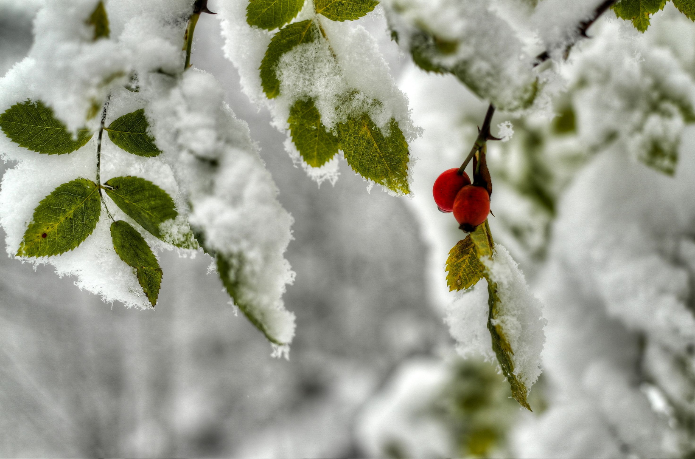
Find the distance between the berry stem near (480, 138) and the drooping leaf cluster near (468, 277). 4.4 cm
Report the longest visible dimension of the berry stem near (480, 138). 2.0 cm
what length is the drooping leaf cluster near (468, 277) 5.6 cm
